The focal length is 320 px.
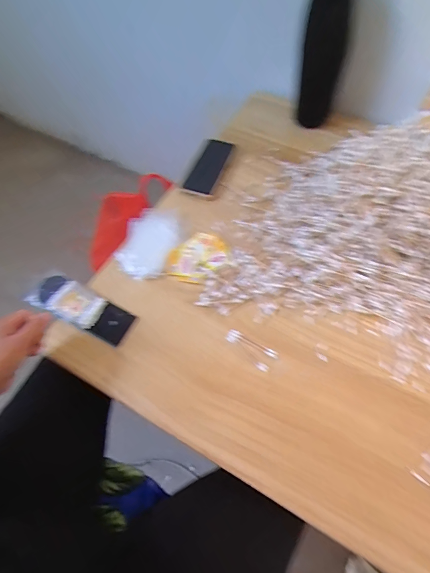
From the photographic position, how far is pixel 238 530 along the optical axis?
0.41m

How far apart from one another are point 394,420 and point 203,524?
28.4cm

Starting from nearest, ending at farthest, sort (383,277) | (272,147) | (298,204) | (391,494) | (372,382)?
(391,494) → (372,382) → (383,277) → (298,204) → (272,147)

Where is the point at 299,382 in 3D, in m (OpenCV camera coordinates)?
(0.121, 0.138, 0.462)

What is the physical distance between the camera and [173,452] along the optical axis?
86.7 cm

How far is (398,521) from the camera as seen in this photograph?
1.194 ft

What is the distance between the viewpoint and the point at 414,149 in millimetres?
533

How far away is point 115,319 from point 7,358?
0.15m

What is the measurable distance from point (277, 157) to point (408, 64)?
660 millimetres

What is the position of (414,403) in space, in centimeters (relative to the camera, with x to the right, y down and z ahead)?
(27.7, 16.2, 44.5)

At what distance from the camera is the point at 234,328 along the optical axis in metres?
0.50

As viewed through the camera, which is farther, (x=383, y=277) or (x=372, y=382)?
(x=383, y=277)

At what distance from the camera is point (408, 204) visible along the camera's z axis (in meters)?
0.50

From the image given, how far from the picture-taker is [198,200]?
643 mm

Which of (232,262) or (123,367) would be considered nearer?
(123,367)

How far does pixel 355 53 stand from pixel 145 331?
679 mm

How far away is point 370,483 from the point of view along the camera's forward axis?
0.39m

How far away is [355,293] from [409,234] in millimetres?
123

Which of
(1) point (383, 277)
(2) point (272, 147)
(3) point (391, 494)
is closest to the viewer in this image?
(3) point (391, 494)

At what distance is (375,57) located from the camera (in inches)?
26.35

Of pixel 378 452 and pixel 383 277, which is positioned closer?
pixel 378 452

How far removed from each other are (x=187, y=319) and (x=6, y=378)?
0.25 m

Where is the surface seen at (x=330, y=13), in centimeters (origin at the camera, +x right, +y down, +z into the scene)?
(20.7, -48.9, 57.6)
